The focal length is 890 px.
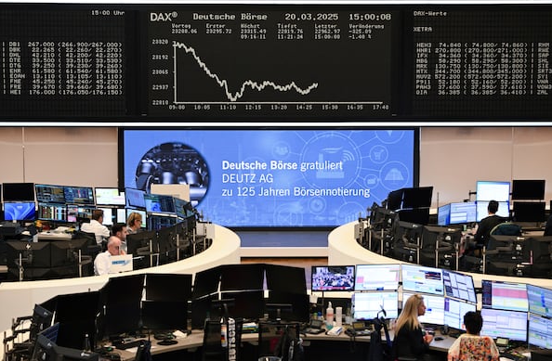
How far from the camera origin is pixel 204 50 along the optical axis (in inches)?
489

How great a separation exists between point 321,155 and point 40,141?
14.0 feet

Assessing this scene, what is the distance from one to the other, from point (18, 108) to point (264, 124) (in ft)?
11.3

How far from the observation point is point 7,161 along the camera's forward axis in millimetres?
13348

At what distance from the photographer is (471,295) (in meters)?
6.98

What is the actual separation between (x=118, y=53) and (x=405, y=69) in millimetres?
4024

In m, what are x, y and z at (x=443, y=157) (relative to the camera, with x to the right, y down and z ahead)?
(2.57, -0.36, 13.62)

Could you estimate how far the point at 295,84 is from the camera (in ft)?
41.2

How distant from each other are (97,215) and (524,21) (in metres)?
6.43

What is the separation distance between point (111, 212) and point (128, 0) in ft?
9.70

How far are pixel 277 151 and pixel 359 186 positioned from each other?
54.9 inches

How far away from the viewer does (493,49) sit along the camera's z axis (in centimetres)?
1248

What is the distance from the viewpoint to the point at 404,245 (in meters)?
9.30

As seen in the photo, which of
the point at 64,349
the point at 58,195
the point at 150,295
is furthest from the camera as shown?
the point at 58,195

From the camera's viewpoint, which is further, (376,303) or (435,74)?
(435,74)

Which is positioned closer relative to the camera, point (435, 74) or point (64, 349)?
point (64, 349)

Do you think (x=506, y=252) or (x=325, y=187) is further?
(x=325, y=187)

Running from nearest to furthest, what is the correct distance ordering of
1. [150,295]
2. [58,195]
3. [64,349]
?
[64,349] → [150,295] → [58,195]

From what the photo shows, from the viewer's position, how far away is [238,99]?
12.5m

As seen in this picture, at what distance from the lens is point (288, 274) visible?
7.63 meters

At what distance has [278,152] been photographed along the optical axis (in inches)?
546

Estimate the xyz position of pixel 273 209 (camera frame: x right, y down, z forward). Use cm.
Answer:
(-4, 45, 1395)

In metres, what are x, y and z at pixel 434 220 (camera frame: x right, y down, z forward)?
(2.14, 0.54, 12.03)
